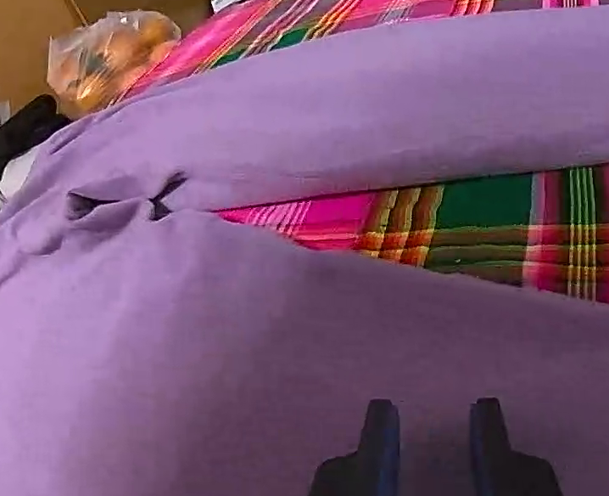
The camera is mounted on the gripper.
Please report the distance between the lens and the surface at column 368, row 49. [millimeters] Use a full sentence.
The distance between the lens and the surface at column 368, row 49 is 325 millimeters.

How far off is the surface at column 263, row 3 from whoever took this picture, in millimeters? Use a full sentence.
In this image, the depth of the surface at column 263, row 3 is roughly 614 millimeters.

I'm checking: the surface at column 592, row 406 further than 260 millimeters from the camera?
No.

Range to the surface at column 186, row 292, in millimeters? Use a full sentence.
Relative to the camera, the surface at column 186, row 292 sits at a depth of 223 millimeters.

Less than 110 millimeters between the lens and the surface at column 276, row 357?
No.

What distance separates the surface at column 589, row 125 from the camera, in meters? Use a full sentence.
The distance between the lens and the surface at column 589, row 125 is 0.189 meters.

